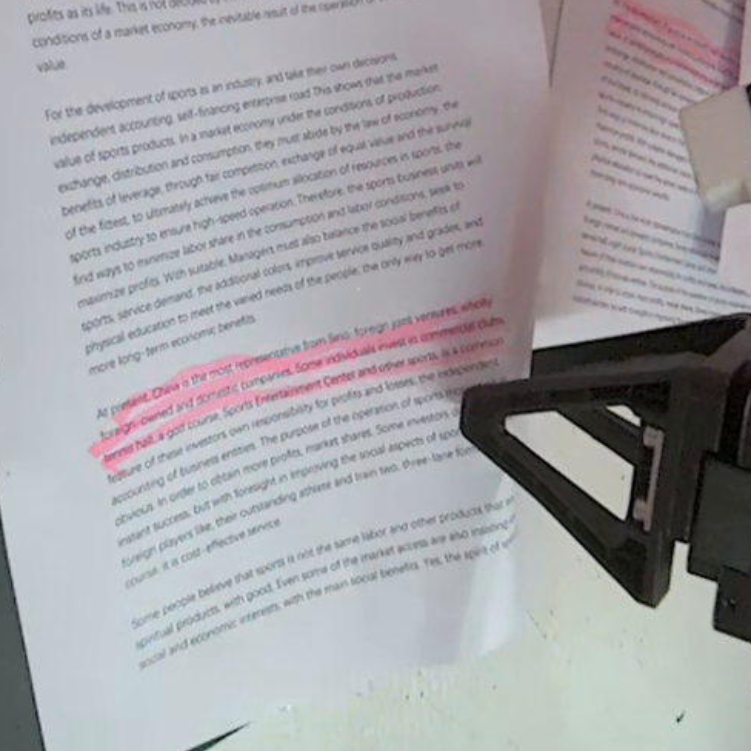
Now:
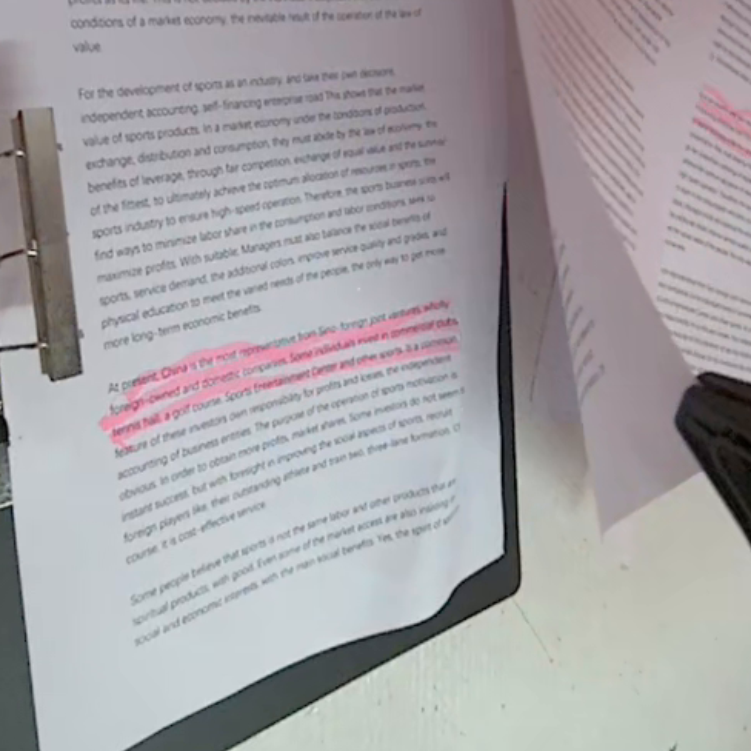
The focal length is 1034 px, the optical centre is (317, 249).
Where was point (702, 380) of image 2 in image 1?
moved
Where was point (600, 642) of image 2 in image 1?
[597, 613]
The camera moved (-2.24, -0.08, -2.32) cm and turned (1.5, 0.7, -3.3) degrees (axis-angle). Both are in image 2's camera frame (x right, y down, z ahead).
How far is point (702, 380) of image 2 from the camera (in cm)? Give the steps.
In image 1: it moved, so can't triangulate
Depth by eye ~ 27.2 cm
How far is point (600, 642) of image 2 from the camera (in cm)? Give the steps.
In image 1: (597, 613)
Lens distortion: small, but non-square pixels can throw off triangulation
Depth by eye ~ 48.4 cm
